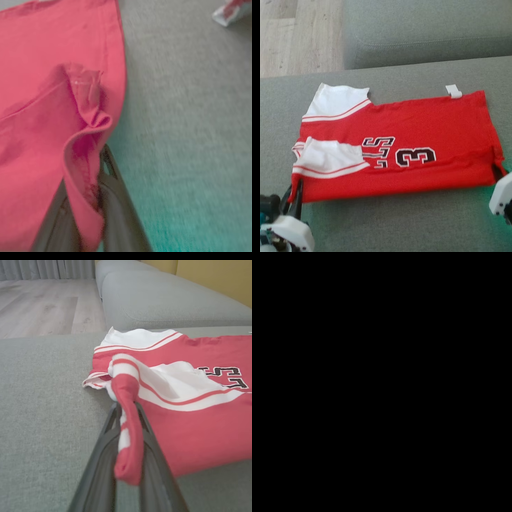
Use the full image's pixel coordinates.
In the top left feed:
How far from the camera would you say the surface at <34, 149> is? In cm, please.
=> 11.2 cm.
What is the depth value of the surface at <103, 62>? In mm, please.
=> 148 mm.
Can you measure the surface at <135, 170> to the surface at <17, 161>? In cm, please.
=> 6.8 cm.
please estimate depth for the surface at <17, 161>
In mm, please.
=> 110 mm.
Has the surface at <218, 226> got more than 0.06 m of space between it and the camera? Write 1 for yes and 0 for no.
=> 1
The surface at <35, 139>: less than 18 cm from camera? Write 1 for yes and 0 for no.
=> 1
